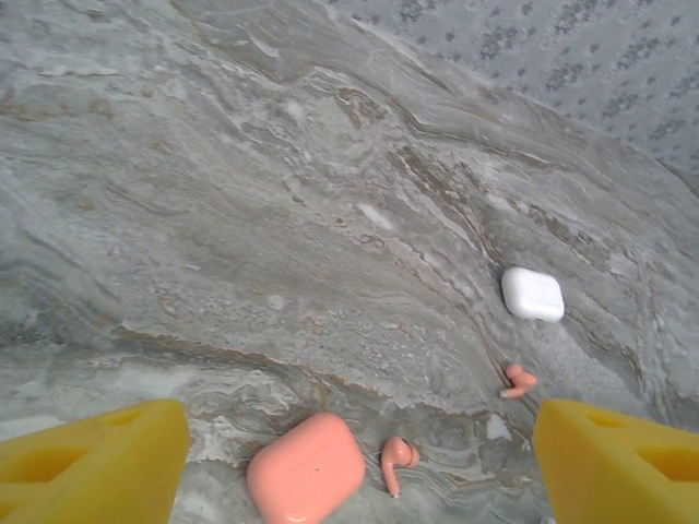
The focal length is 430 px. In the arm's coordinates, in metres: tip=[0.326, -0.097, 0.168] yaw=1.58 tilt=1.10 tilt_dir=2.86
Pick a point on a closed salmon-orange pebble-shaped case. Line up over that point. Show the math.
Closed salmon-orange pebble-shaped case: at (306, 480)
Spot straight below the gripper: (204, 480)
Offset right in the image ~ 0.045 m
Offset up in the image ~ 0.001 m
Image right, in the arm's axes = (cos(yaw), sin(yaw)) = (cos(1.58), sin(1.58)) = (-0.009, 1.000)
Image up, in the arm's axes = (-sin(yaw), cos(yaw)) = (-1.000, -0.009)
Move = offset right * image right + offset up * image up = 0.045 * (-0.009, 1.000) + 0.001 * (-1.000, -0.009) = (-0.001, 0.045) m
Target = tip + move = (0.326, -0.097) + (-0.001, 0.045) = (0.325, -0.052) m
Length of the move = sqrt((-0.001)**2 + 0.045**2) = 0.045 m
Lined up to begin with (within 0.02 m)? 0.045 >= 0.02, so no
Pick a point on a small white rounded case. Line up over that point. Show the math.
Small white rounded case: at (532, 293)
Spot straight below the gripper: (204, 480)
Offset right in the image ~ 0.233 m
Offset up in the image ~ 0.147 m
Image right, in the arm's axes = (cos(yaw), sin(yaw)) = (cos(1.58), sin(1.58)) = (-0.009, 1.000)
Image up, in the arm's axes = (-sin(yaw), cos(yaw)) = (-1.000, -0.009)
Move = offset right * image right + offset up * image up = 0.233 * (-0.009, 1.000) + 0.147 * (-1.000, -0.009) = (-0.149, 0.232) m
Target = tip + move = (0.326, -0.097) + (-0.149, 0.232) = (0.177, 0.135) m
Length of the move = sqrt((-0.149)**2 + 0.232**2) = 0.276 m
Lined up to begin with (within 0.02 m)? 0.276 >= 0.02, so no
